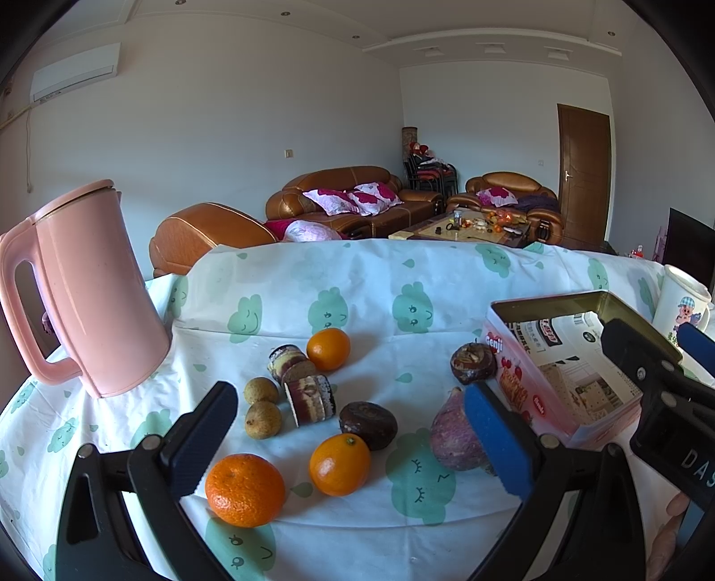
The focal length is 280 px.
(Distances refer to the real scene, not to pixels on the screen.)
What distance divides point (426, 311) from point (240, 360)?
19.8 cm

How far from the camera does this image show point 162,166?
1566 millimetres

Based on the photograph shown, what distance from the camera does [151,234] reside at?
168.1cm

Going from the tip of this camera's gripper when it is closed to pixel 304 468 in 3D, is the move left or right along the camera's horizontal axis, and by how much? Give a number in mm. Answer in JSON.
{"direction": "left", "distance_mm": 29}

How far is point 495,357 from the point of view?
20.7cm

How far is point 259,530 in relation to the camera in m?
0.112

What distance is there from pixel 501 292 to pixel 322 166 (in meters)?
3.094

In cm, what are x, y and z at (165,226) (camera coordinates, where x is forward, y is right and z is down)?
(118.0, -98.7, -42.4)

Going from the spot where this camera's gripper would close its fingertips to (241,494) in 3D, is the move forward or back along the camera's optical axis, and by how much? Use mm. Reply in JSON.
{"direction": "back", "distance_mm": 23}

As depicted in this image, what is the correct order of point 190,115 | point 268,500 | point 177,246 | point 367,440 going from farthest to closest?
point 190,115, point 177,246, point 367,440, point 268,500

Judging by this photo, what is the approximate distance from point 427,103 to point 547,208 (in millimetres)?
2584

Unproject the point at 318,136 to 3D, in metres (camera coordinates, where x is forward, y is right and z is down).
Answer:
(2.697, -0.361, -1.952)

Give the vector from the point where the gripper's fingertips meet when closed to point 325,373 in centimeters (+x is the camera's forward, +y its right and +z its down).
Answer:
(10.4, -2.1, 2.5)

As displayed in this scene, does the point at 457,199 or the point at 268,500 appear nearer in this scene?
the point at 268,500

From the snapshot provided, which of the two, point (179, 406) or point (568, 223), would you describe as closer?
point (179, 406)

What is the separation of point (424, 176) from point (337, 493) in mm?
4172

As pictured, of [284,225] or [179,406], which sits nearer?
[179,406]

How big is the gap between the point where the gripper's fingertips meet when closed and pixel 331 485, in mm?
62

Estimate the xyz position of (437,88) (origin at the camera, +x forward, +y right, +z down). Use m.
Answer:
(3.231, 1.432, -3.543)

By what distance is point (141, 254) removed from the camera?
1655 millimetres

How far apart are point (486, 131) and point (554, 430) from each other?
4566 mm

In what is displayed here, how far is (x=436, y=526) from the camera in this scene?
0.361ft

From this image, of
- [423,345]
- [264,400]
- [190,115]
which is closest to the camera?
[264,400]

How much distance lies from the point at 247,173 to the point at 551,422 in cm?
269.4

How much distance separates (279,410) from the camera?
18.1cm

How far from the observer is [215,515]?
11.4 centimetres

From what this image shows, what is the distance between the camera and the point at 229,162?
2.028 metres
